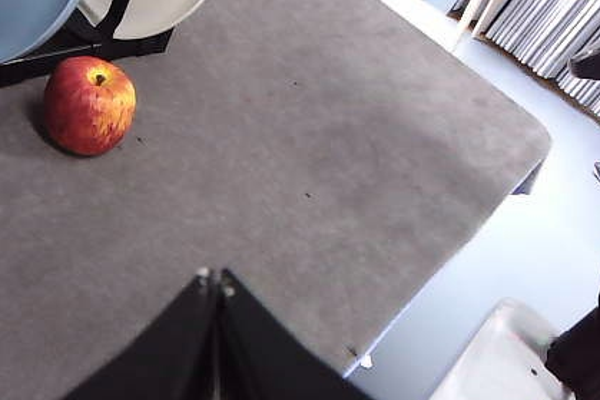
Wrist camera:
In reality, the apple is 6.8 cm wide.
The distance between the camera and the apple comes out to 48.5 cm.
